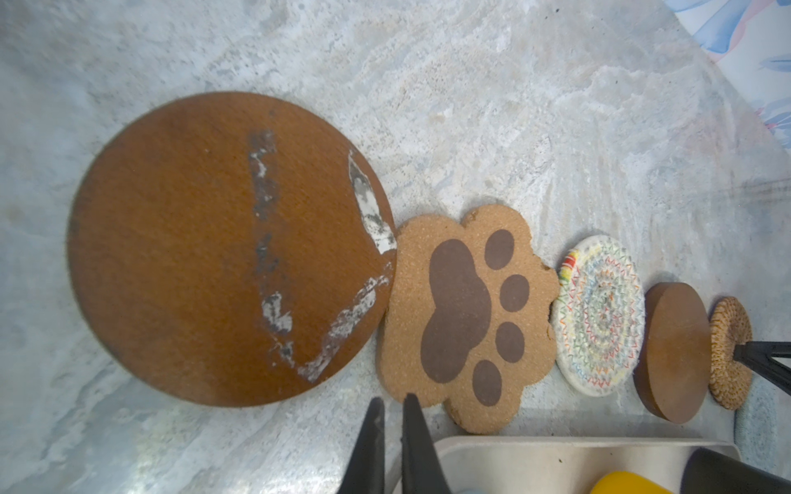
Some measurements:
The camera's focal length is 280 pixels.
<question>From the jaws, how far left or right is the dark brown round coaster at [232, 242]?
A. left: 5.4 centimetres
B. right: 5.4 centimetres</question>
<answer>A. left: 5.4 centimetres</answer>
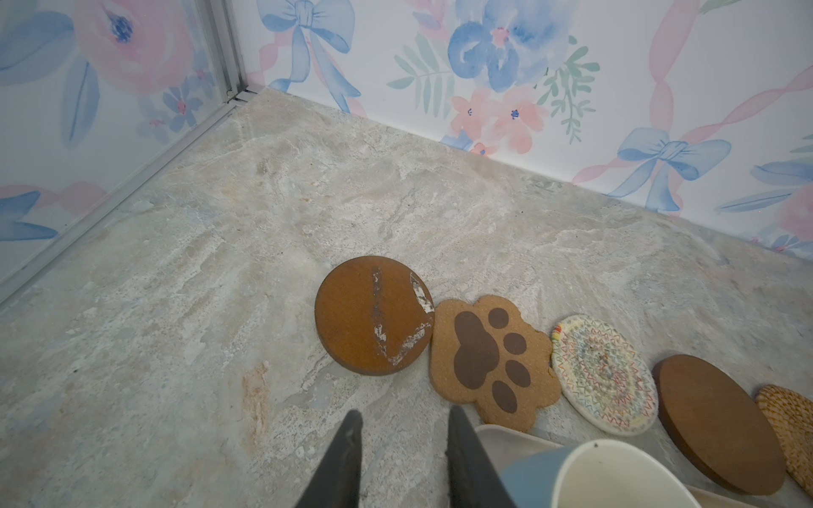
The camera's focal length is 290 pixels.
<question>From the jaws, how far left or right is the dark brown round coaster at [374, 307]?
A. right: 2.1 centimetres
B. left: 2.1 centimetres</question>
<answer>B. left: 2.1 centimetres</answer>
